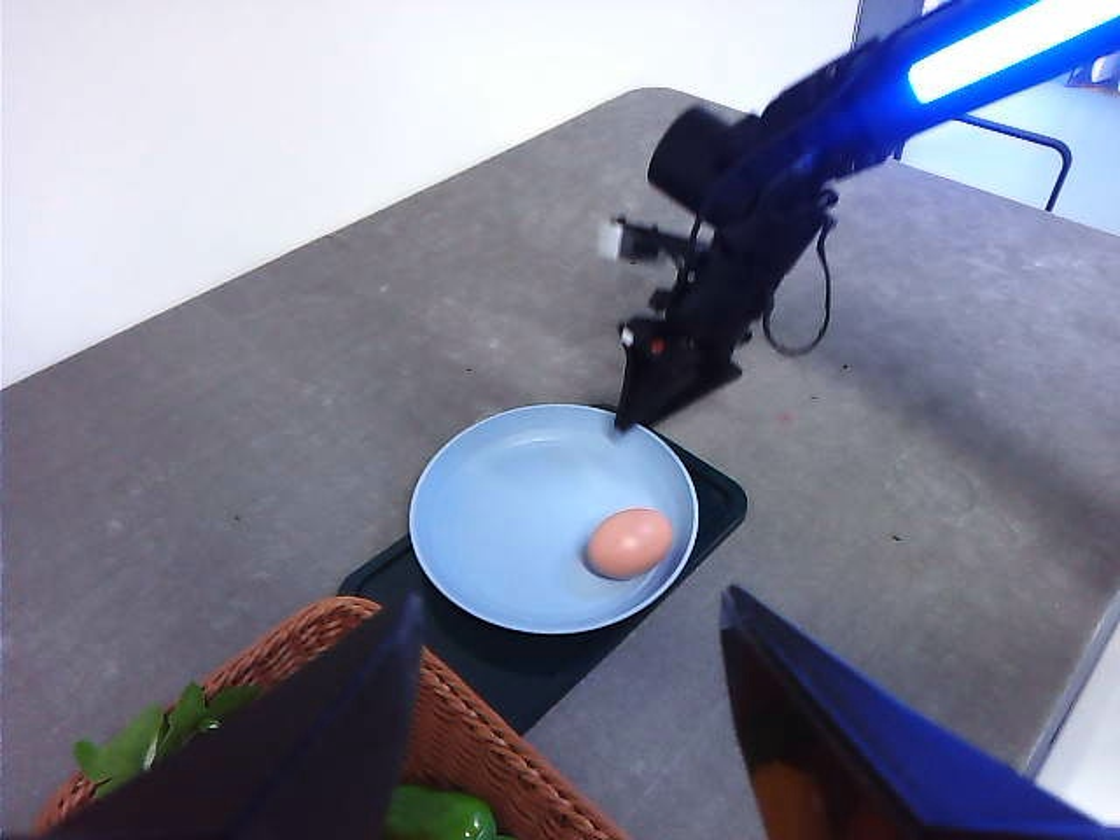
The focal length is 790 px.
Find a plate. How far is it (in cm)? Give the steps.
Pixel: (511, 499)
Opposite edges: (410, 518), (697, 518)
Apparent size = 697 − 410 = 287 px
Physical size ≈ 20.4 cm
Depth = focal length × physical size / apparent size = 790 × 20.4 / 287 = 56.2 cm
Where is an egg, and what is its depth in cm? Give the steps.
Pixel: (632, 541)
Opposite edges: (591, 568), (665, 518)
Apparent size = √((665 − 591)² + (568 − 518)²) = 89 px
Physical size ≈ 6.2 cm
Depth = focal length × physical size / apparent size = 790 × 6.2 / 89 = 55.0 cm
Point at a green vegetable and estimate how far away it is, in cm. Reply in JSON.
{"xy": [153, 734], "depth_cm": 41.1}
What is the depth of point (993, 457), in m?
0.635
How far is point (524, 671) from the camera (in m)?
0.502
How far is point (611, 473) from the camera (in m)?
0.622
